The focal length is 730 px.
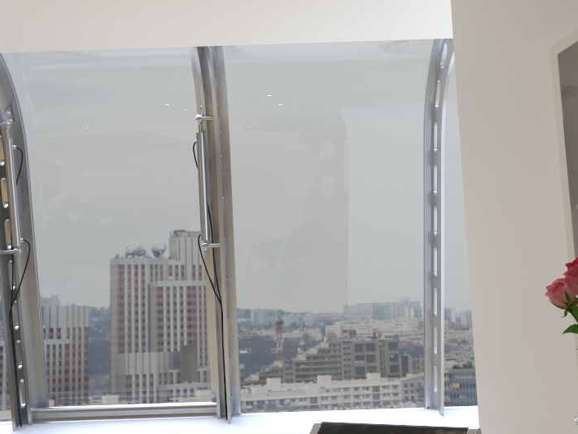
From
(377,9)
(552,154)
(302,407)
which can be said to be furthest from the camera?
(302,407)

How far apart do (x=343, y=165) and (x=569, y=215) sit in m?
3.37

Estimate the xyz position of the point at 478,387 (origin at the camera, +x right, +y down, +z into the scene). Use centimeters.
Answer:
(73, 66, 278)

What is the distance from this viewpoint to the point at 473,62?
2871 mm

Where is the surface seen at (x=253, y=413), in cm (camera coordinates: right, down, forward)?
(-27, 150, 549)

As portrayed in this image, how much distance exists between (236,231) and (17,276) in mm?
1580

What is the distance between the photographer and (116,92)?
201 inches

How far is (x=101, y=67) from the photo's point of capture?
496 cm

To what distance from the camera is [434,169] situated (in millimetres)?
5235

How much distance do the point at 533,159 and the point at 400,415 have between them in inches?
127

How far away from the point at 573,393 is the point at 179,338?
3.65m

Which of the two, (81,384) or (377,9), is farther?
(81,384)

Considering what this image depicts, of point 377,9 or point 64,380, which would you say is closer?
point 377,9

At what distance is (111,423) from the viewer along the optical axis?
522 cm

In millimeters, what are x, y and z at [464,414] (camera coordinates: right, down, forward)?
(1267, 1427, 5200)

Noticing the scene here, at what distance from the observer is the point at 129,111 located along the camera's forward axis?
204 inches

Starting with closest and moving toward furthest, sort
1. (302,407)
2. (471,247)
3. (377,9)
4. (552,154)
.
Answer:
(552,154)
(471,247)
(377,9)
(302,407)

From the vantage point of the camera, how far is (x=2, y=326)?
5385mm

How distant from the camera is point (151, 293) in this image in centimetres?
537

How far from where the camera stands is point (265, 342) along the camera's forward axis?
5.43m

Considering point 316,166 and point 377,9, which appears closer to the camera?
point 377,9

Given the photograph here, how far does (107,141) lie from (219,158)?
35.1 inches

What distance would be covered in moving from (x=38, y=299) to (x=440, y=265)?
293 centimetres
